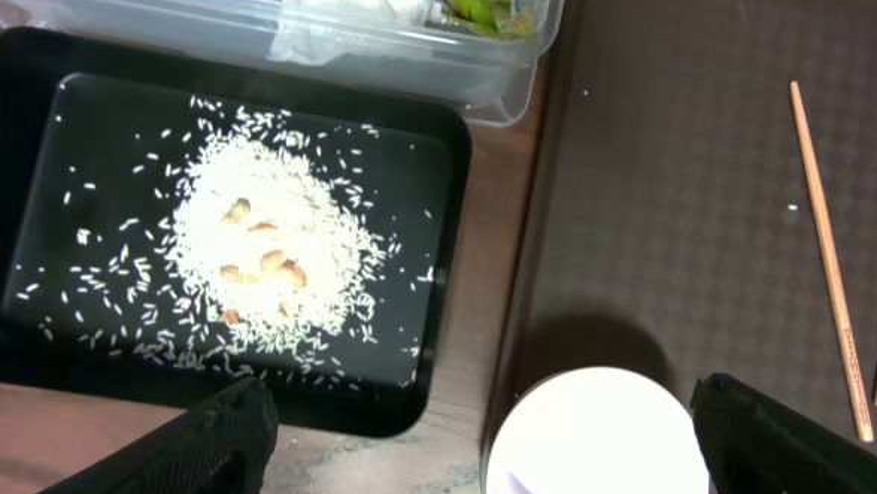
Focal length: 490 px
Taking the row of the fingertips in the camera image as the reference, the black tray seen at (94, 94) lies above it.
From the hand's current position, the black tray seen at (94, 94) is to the left.
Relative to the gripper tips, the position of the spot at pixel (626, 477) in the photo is lower.
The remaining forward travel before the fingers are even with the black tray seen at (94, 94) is 24cm.
